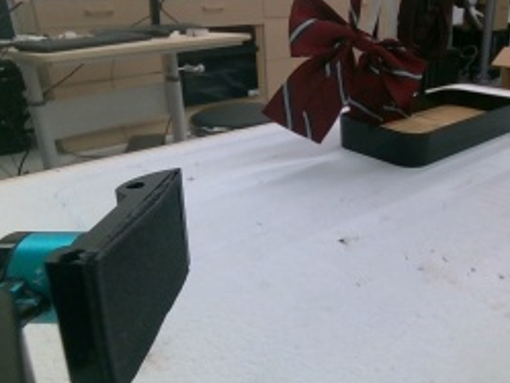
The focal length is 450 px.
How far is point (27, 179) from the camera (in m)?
0.364
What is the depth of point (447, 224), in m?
0.284
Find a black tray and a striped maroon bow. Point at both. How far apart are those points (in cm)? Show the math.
Black tray: at (404, 148), depth ~ 37.4 cm
Striped maroon bow: at (369, 84), depth ~ 38.4 cm
Difference across the image ~ 6.2 cm
Depth difference = 38.4 - 37.4 = 1.0 cm
Distance = sqrt(difference across the image**2 + depth difference**2) = sqrt(6.2**2 + 1.0**2) = 6.3 cm
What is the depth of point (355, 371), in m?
0.174
